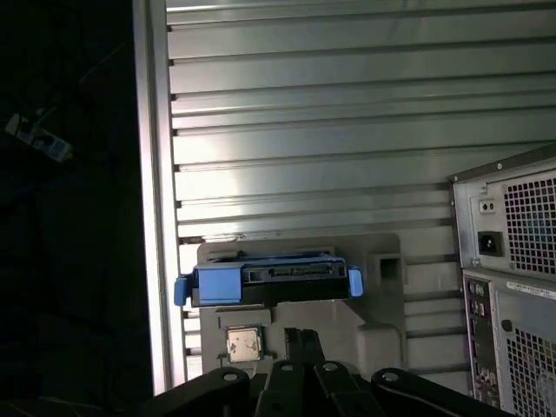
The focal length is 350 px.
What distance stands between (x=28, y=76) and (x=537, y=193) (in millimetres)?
1497

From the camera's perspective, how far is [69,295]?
3.788 ft

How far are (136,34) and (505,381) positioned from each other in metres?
0.511

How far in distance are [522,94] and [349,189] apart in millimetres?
224

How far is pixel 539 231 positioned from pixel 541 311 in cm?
6.2

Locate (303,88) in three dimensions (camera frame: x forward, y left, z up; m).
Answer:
(0.382, -0.031, 0.141)

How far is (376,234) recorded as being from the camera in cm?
37.0

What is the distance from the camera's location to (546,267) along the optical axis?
0.883 feet

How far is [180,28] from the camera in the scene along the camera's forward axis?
15.18 inches

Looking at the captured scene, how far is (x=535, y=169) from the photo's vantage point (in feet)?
0.871

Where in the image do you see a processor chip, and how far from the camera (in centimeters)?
[244,343], 34.8 centimeters

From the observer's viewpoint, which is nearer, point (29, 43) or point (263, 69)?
point (263, 69)

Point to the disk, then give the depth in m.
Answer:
[270, 281], 0.218 m

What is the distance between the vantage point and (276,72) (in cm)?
38.3

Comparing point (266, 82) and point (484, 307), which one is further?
point (266, 82)

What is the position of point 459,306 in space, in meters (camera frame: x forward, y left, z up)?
(0.369, -0.198, -0.099)

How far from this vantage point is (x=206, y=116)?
380mm

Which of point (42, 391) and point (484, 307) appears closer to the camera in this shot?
point (484, 307)

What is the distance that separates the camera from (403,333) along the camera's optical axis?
36.5 cm
